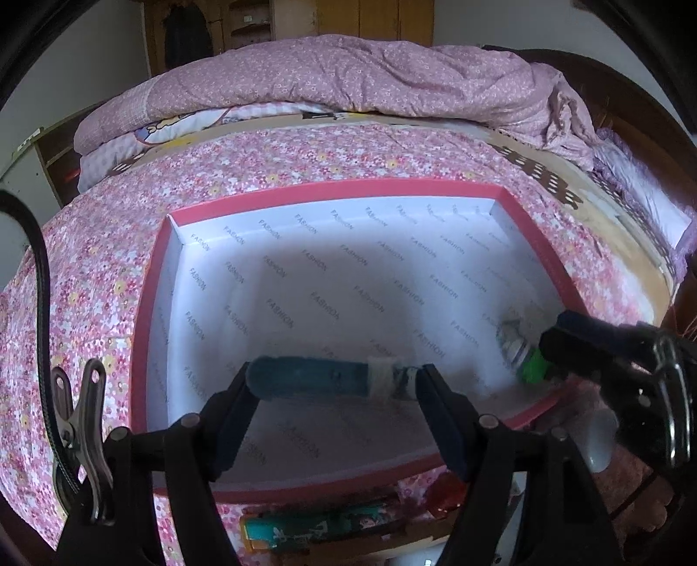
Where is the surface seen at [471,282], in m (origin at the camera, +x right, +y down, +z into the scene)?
(0.096, -0.011, 0.175)

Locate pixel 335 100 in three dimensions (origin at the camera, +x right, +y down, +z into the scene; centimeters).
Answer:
(-0.6, -47.1, 50.8)

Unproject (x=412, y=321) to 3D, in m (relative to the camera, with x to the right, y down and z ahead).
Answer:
(0.046, 0.014, 0.157)

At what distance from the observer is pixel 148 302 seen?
12.6cm

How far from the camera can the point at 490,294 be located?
0.562 feet

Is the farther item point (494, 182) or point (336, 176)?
point (494, 182)

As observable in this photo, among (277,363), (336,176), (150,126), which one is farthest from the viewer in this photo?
(150,126)

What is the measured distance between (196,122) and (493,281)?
69.4cm

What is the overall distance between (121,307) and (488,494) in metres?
0.227

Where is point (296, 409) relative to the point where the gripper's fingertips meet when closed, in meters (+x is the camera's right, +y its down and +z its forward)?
(-0.021, 0.022, -0.003)

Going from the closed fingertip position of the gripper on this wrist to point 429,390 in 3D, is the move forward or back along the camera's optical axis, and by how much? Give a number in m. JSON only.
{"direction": "back", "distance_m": 0.032}

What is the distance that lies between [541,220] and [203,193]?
352 millimetres

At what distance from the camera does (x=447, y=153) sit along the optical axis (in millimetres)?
353

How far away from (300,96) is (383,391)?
64.8 centimetres

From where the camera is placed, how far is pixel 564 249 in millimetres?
189

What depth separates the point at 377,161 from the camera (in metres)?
0.285

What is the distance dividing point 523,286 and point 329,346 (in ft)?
0.528

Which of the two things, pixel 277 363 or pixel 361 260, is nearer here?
pixel 277 363

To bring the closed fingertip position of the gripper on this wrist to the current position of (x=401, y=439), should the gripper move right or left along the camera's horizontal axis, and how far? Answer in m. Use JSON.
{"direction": "right", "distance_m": 0.033}

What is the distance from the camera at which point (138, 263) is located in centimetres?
17.1

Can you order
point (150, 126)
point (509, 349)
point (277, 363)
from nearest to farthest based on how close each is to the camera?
point (277, 363)
point (509, 349)
point (150, 126)

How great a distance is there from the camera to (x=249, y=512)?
9.7 cm

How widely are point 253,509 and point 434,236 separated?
0.219 meters

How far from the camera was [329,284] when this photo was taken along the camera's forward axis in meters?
0.167

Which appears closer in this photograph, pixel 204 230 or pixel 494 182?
pixel 204 230

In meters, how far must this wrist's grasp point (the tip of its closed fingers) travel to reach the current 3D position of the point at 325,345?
0.019

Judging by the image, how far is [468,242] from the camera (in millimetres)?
196
